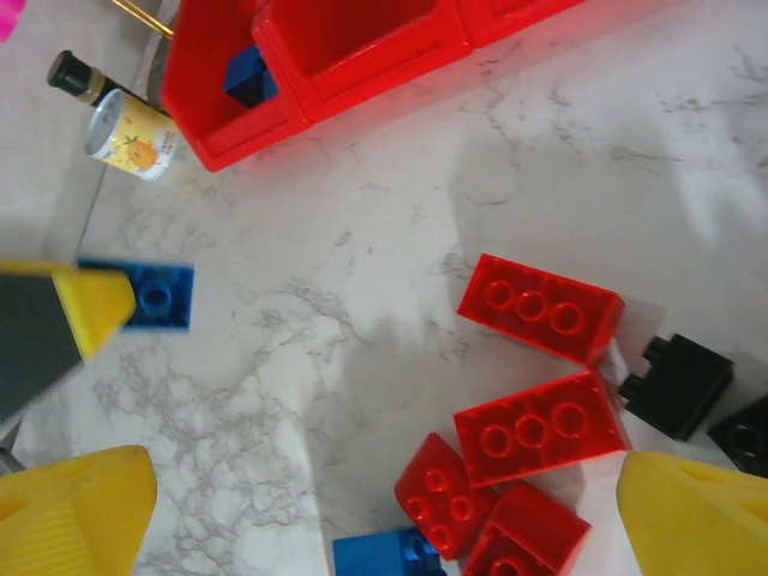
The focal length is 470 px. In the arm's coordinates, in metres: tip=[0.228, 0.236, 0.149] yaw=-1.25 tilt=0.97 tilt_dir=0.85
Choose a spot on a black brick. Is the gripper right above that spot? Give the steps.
Black brick: at (678, 384)
Spot straight below the gripper: (582, 473)
Offset right in the picture ≈ 0.044 m
Offset up in the picture ≈ 0.028 m
Picture right, in the arm's axes = (cos(yaw), sin(yaw)) = (cos(-1.25), sin(-1.25)) = (0.315, -0.949)
Picture up, in the arm's axes = (-sin(yaw), cos(yaw)) = (0.949, 0.315)
Move = offset right × picture right + offset up × picture up = 0.044 × (0.315, -0.949) + 0.028 × (0.949, 0.315) = (0.040, -0.033) m
Goal = tip + move = (0.228, 0.236) + (0.040, -0.033) = (0.268, 0.203) m
Distance to move = √(0.040² + (-0.033)²) = 0.052 m
Lined up (within 0.02 m)? 0.052 ≥ 0.02, so no
